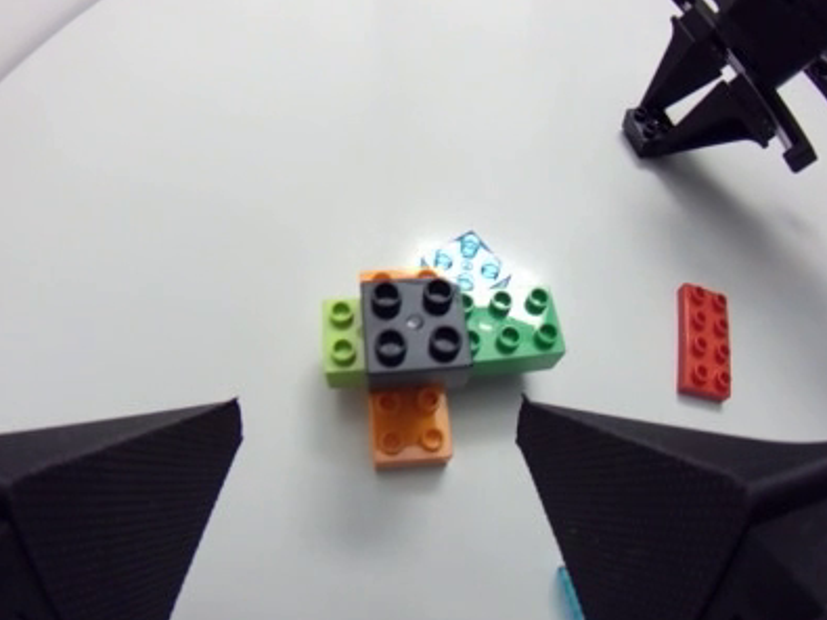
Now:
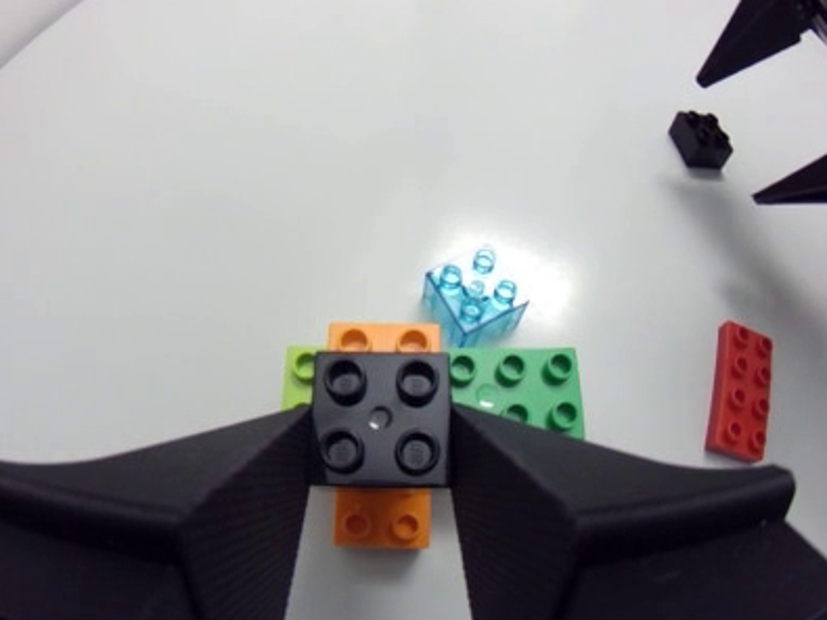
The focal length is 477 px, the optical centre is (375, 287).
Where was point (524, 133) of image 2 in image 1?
[492, 135]
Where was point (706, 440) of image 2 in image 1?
[678, 382]
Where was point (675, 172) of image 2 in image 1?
[629, 163]
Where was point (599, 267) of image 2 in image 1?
[568, 244]
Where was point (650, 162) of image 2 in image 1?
[606, 154]
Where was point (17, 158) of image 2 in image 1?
[17, 181]
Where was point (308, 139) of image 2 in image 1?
[302, 151]
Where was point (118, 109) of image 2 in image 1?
[115, 132]
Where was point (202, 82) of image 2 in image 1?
[194, 104]
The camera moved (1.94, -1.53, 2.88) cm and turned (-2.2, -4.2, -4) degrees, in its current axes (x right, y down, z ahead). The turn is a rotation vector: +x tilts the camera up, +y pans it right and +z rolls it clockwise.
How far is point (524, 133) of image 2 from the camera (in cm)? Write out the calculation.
In image 1: (492, 135)
Lens distortion: too large to triangulate
Depth ≈ 25.4 cm
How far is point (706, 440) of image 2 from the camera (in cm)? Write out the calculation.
In image 1: (678, 382)
Lens distortion: too large to triangulate
Depth ≈ 16.4 cm
